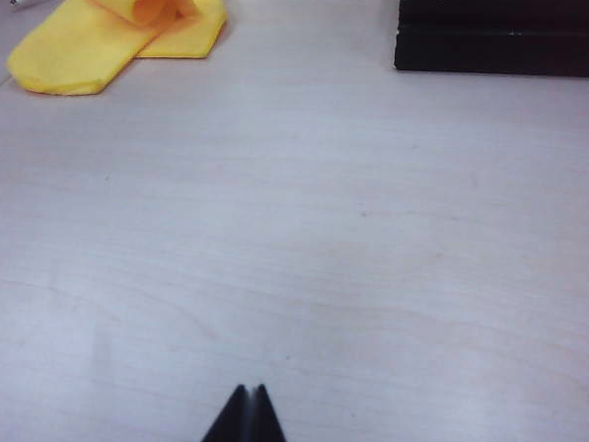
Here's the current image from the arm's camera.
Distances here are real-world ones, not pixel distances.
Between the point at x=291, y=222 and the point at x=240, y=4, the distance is 29.1 centimeters.
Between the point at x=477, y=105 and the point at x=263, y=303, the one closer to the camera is the point at x=263, y=303.
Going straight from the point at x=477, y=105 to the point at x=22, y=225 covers 28.2 centimeters.
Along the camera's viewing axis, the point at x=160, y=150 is 28.8 centimeters out.
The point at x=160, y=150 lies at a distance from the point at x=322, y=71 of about 13.3 centimeters.
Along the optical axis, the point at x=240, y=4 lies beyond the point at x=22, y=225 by 17.7 centimeters.
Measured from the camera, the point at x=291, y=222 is 23.4 centimeters away.
